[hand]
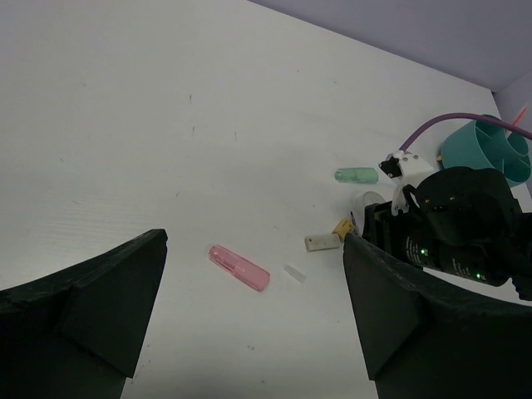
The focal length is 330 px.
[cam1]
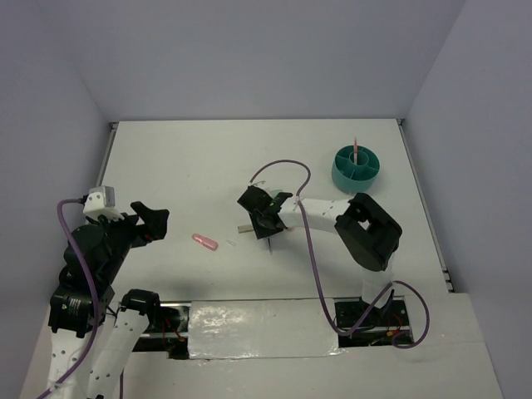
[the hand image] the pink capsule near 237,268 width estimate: 2.6 centimeters
